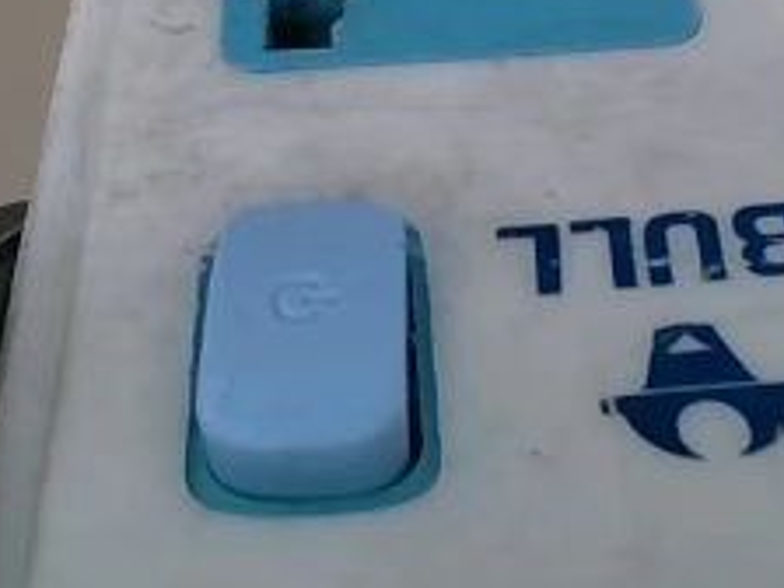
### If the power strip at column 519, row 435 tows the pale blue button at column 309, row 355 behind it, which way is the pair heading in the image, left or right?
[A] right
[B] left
[A]

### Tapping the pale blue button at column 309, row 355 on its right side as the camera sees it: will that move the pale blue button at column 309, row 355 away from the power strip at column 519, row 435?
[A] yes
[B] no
[A]

